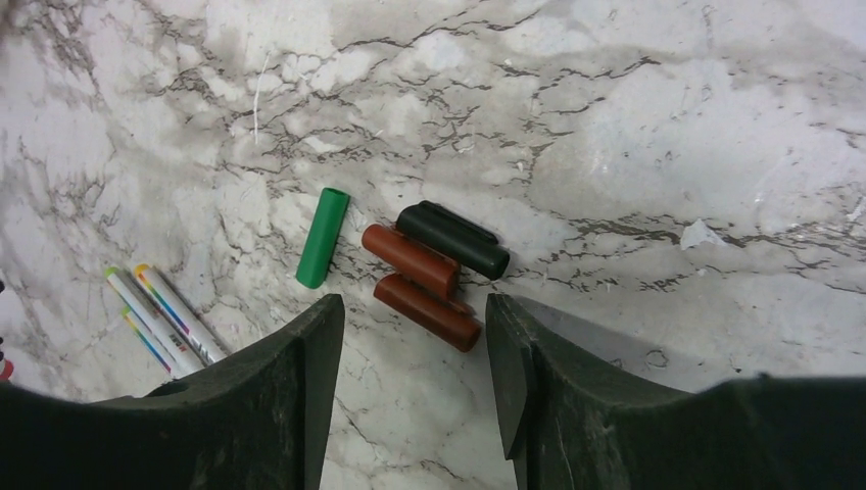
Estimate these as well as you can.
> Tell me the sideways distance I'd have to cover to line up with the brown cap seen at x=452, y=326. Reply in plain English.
With respect to the gripper tips, the lateral displacement of the brown cap seen at x=452, y=326 is 13 millimetres to the right.
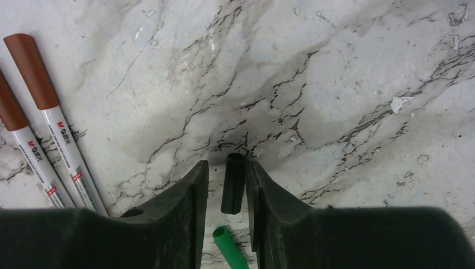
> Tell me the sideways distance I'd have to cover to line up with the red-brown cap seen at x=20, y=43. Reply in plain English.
With respect to the gripper tips, the lateral displacement of the red-brown cap seen at x=20, y=43 is 111 millimetres to the left.
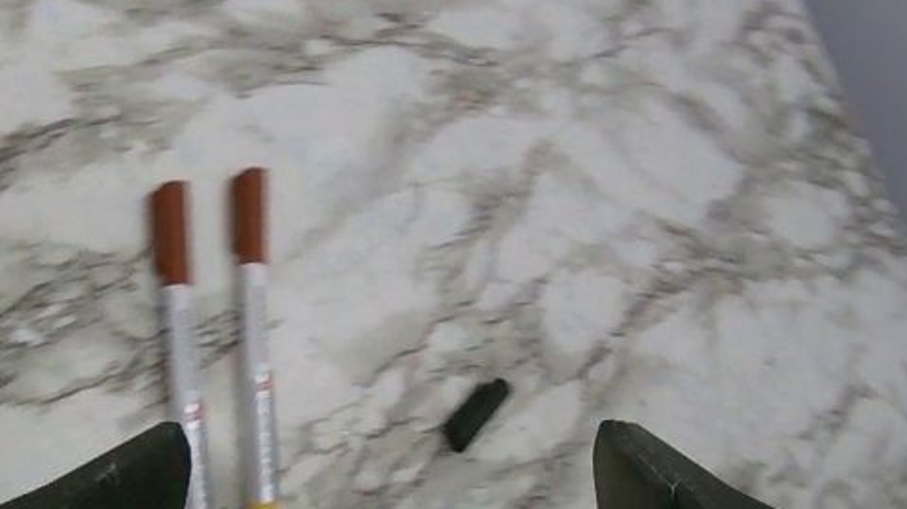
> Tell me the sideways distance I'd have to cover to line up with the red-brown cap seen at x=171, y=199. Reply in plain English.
With respect to the gripper tips, the lateral displacement of the red-brown cap seen at x=171, y=199 is 89 millimetres to the left.
